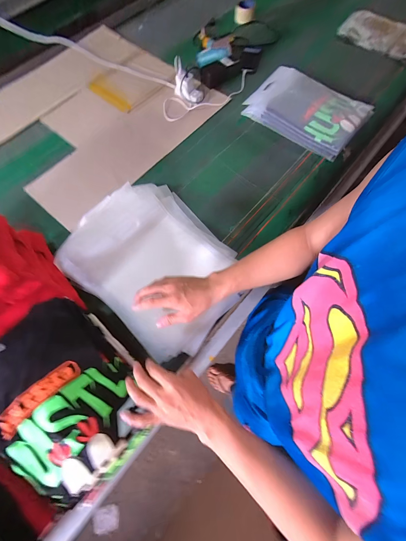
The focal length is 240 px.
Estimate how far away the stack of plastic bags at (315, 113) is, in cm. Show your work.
Opposite edges: (258, 87), (354, 135)
Physical size: about 37.0 cm
Size in the image = sqrt((354 - 258)^2 + (135 - 87)^2) = 107 px
Distance = focal length * physical size / size in the image = 240 * 37.0 / 107 = 83.0 cm
